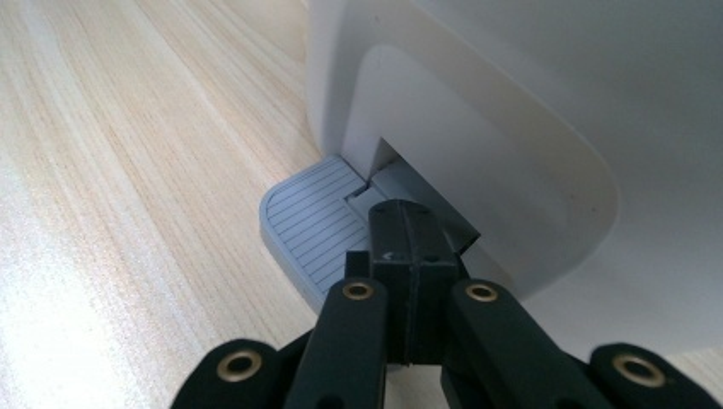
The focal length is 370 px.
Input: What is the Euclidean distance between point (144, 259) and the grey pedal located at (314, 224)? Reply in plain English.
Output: Looks like 0.05 m.
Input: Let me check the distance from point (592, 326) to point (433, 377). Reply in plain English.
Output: 0.04 m or so.
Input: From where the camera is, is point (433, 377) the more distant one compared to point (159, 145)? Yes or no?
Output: no
